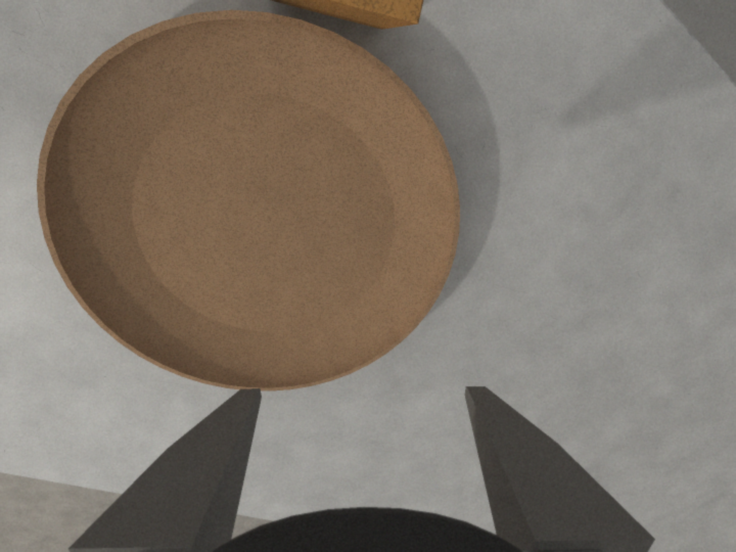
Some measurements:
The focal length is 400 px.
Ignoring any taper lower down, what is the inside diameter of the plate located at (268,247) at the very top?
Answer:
23 centimeters
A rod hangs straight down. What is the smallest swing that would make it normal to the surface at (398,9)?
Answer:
1 deg
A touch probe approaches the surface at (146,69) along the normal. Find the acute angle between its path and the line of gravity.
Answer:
35 deg
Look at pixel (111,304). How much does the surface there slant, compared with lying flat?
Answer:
41 deg
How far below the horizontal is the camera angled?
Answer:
59 deg
